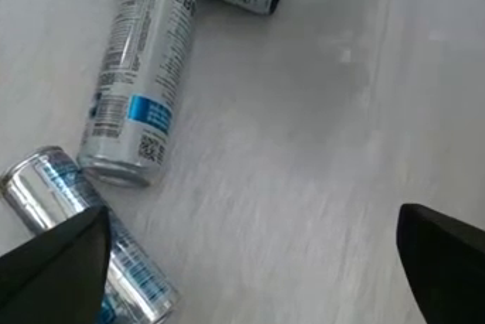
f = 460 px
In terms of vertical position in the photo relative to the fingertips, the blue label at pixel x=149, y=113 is further up.
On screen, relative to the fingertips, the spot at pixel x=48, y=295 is lower.
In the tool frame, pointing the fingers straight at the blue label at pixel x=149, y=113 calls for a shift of 5.0 centimetres to the left and 2.3 centimetres down.
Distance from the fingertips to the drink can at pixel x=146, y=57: 22.9 centimetres.
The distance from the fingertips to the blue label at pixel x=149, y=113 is 20.6 centimetres.
